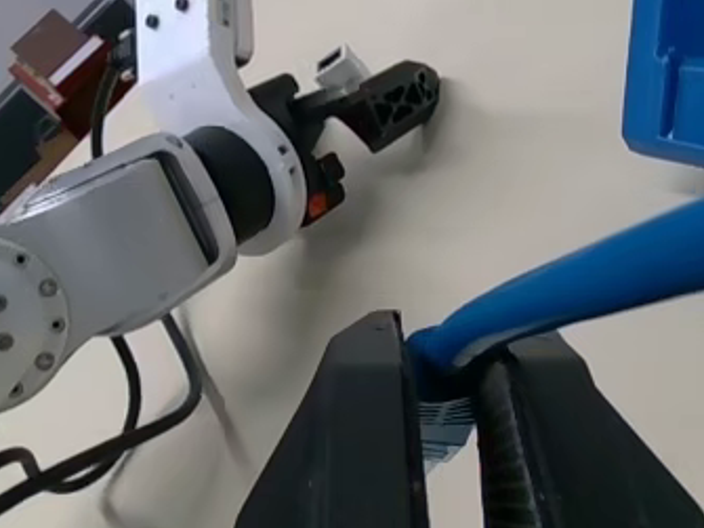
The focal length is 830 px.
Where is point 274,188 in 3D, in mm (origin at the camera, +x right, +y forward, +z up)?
(-29, 311, 28)

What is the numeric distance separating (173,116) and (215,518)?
0.148 metres

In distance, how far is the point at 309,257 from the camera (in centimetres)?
35.8

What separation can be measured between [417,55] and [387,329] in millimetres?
340

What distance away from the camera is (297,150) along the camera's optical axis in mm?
325

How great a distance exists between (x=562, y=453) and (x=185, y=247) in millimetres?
228

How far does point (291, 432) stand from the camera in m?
0.074

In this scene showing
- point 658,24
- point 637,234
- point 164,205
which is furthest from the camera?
point 164,205

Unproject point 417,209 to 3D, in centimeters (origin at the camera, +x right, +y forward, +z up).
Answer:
(2.6, 33.3, 2.2)

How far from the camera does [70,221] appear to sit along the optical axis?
261 mm

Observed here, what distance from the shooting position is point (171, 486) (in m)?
0.324

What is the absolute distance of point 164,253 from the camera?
27.9cm

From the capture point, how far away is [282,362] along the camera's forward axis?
1.075 ft

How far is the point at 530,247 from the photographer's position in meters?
0.277

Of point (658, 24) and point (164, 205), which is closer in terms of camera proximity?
point (658, 24)

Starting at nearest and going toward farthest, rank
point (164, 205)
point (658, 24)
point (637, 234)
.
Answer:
point (637, 234) < point (658, 24) < point (164, 205)

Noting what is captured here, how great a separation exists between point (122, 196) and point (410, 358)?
0.199 m

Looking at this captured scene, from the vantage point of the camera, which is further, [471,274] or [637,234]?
[471,274]

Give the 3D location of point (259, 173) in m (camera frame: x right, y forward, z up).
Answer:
(-0.034, 0.306, 0.033)

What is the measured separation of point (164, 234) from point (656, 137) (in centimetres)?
15.8

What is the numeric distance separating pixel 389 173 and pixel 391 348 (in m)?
0.281

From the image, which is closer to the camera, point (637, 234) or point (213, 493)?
point (637, 234)

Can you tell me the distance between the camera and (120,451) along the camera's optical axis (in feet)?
1.112
